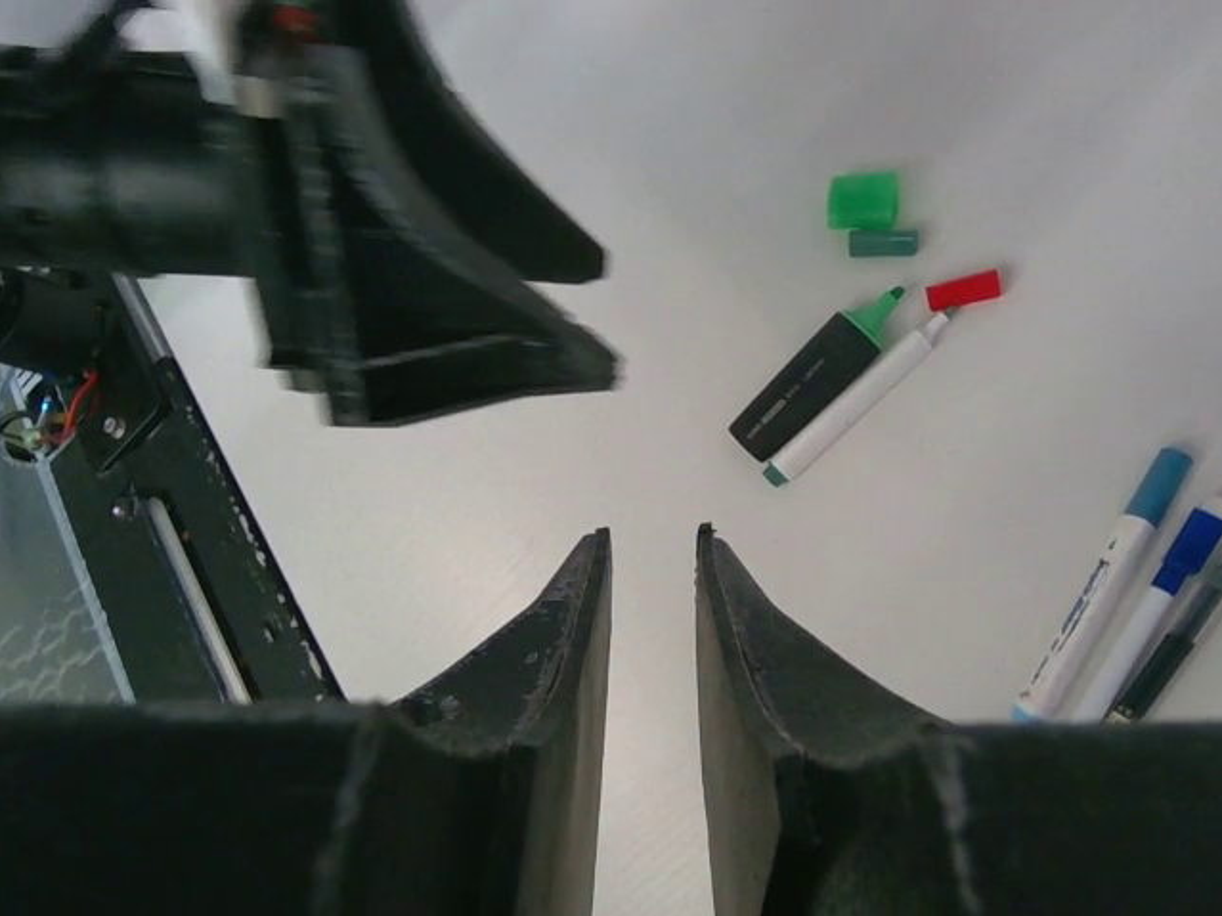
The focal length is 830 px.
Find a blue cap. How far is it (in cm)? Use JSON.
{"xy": [1171, 467], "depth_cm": 31.3}
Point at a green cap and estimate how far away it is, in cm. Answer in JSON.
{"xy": [867, 316], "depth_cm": 36.6}
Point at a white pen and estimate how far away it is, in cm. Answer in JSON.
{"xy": [1041, 698], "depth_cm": 31.1}
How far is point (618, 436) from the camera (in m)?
0.412
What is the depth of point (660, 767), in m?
0.368
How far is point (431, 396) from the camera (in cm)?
24.6
